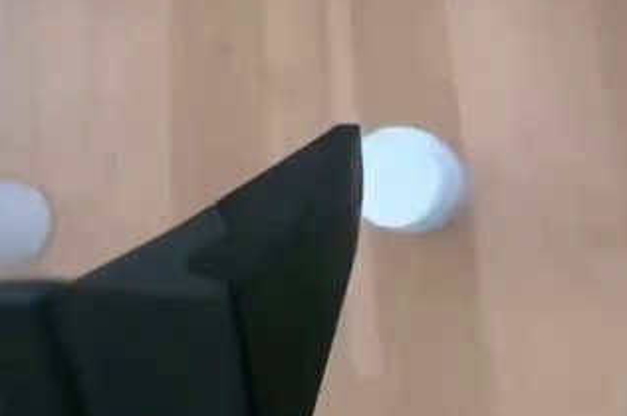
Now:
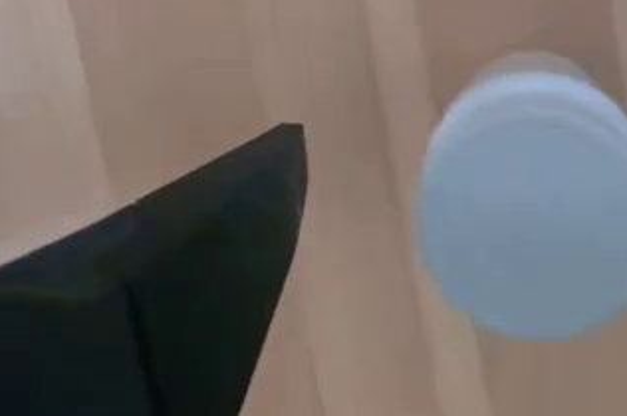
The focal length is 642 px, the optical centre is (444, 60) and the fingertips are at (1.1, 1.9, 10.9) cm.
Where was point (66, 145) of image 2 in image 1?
[152, 184]
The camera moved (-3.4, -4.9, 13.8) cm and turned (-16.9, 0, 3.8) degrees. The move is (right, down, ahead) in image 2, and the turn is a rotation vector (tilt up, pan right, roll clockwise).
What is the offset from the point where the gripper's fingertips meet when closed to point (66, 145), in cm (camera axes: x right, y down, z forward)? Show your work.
Same point in image 1: (152, 184)
Lens distortion: small
With the camera's turn undone = (152, 184) rotated by (16.9, 0, -3.8) degrees = (159, 12)
Parallax in y = 12 - 145 = -133 px
Pixels from centre = 12 - 60 = -48 px
Depth = (focal length · move down - pixels from centre · move ahead) / parallax = (642 · (-4.9) - (-48) · 13.8) / (-133) = (-3145.8 - (-662.4)) / (-133) = -2483.4 / (-133) = 18.7 cm
Right of the camera = (x - centre x) · depth / focal length = (66 - 444) · 18.7 / 642 = -11.0 cm
Down from the camera = (y - centre y) · depth / focal length = (145 - 60) · 18.7 / 642 = 2.5 cm
From the fingertips = (right, down, depth) - fingertips = (-11.0, 2.5, 18.7) - (1.1, 1.9, 10.9) = (-12.1, 0.6, 7.8) cm
Is that point where the fingertips would close? no
